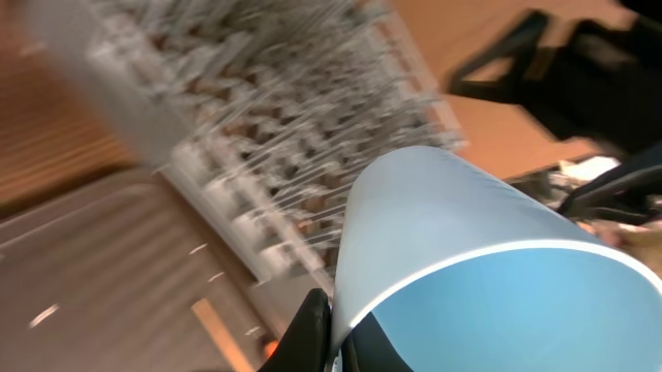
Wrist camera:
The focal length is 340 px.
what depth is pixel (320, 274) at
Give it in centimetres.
I'd say 30.5 centimetres.
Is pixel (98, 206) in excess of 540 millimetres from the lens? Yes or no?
no
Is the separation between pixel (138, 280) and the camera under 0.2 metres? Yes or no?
no
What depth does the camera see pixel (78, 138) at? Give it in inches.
Estimated at 11.3 inches.
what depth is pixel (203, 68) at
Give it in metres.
Roughly 0.386 metres.
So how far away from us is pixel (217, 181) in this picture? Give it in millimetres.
Looks like 294 millimetres.
